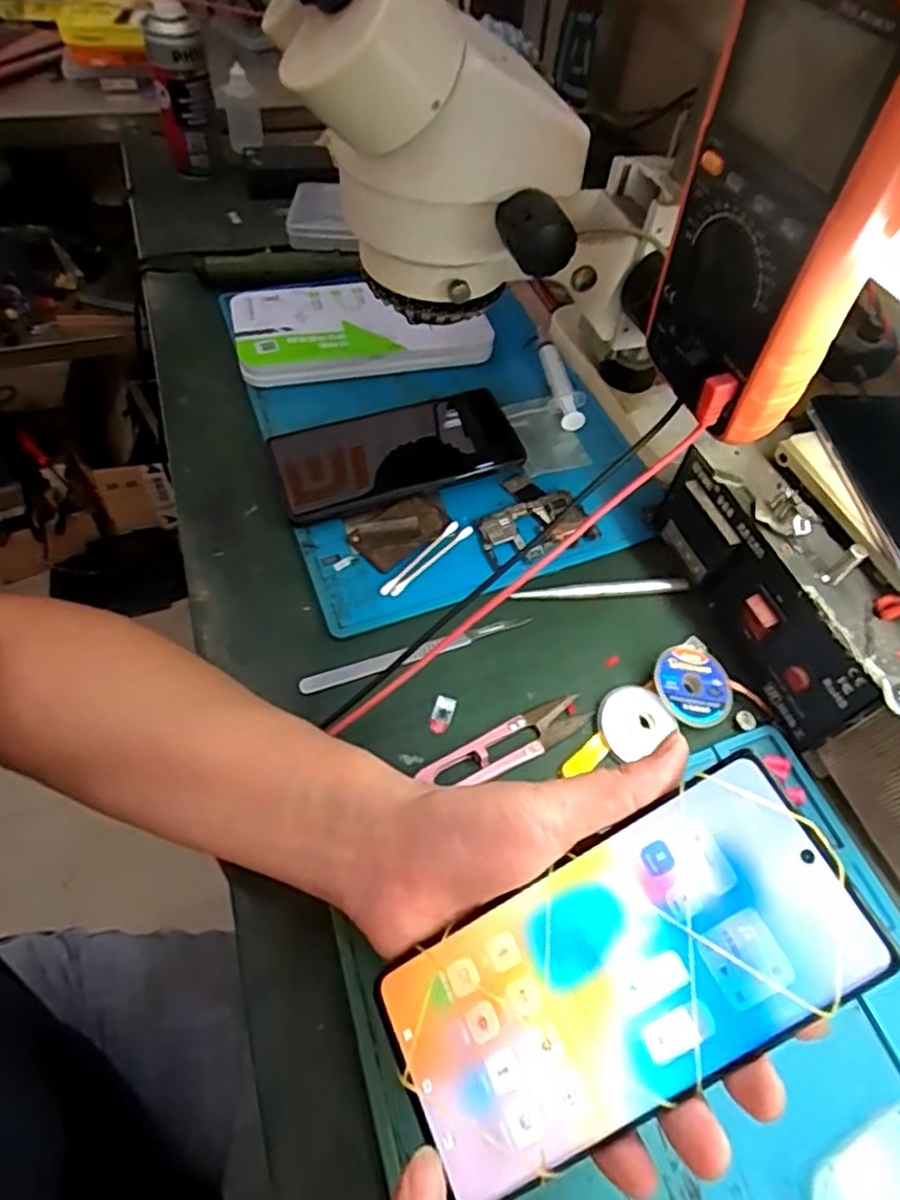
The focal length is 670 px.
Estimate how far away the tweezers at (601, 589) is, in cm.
42.0
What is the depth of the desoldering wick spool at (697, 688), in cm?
37.7
